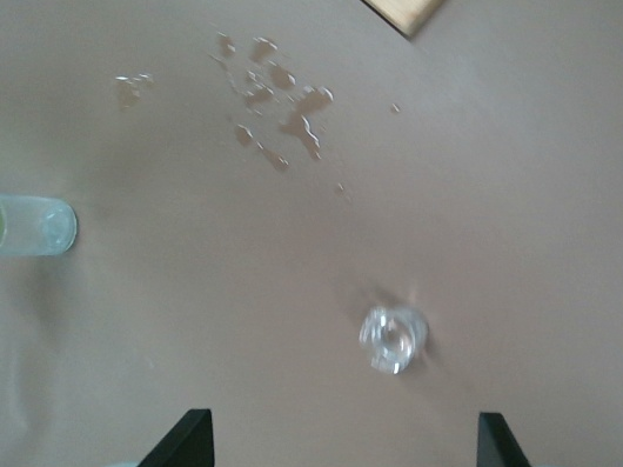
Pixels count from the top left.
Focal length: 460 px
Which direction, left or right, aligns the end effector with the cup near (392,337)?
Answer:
Right.
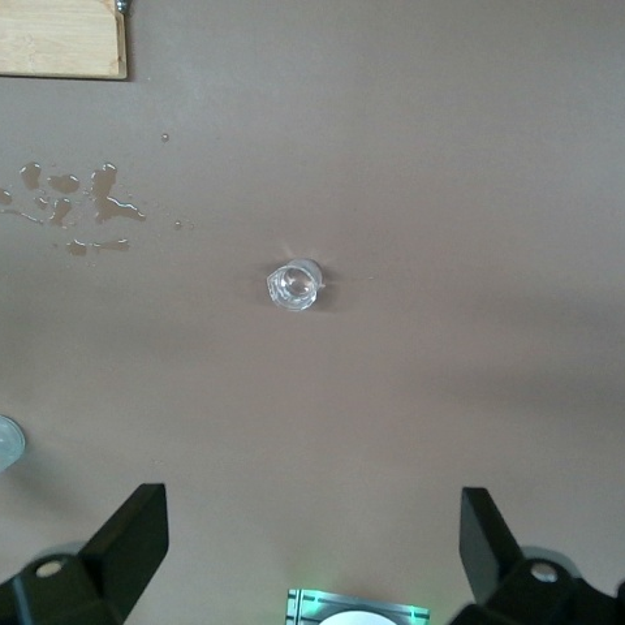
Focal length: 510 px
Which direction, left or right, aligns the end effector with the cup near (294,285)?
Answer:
Left.
